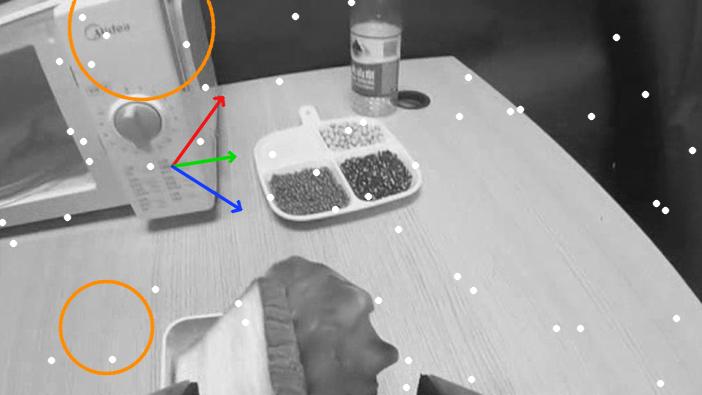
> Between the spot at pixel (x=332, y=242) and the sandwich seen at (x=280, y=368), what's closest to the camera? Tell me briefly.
The sandwich seen at (x=280, y=368) is nearer the lens.
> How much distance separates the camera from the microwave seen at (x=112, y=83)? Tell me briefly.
Estimated at 26.6 centimetres.
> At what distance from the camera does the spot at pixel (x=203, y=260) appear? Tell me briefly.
I'd estimate 36.1 centimetres.
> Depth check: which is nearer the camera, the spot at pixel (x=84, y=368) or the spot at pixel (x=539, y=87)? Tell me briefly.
The spot at pixel (x=84, y=368) is in front.
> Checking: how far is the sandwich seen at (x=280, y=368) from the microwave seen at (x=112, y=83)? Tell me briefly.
~25.0 centimetres
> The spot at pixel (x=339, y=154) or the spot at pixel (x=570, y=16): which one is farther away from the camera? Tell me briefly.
The more distant is the spot at pixel (x=570, y=16).
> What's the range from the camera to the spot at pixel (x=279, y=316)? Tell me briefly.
The spot at pixel (x=279, y=316) sits about 18.1 centimetres away.
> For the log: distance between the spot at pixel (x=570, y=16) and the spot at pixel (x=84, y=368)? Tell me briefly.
About 92.4 centimetres apart.
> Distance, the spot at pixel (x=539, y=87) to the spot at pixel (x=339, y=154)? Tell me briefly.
Looks like 51.6 centimetres.
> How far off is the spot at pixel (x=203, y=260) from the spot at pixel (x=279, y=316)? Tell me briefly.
Looks like 20.6 centimetres.
